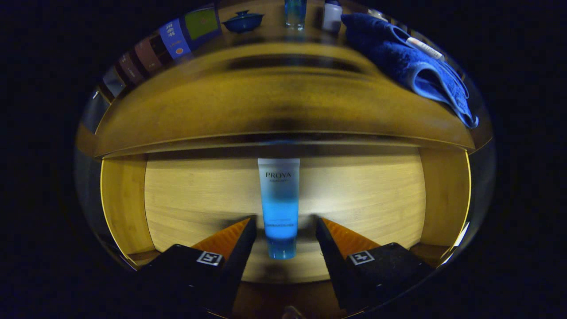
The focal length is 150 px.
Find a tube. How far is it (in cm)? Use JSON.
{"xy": [279, 199], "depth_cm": 13.1}
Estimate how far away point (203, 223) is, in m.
0.156
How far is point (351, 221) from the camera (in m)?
0.160
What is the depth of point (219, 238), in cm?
9.9
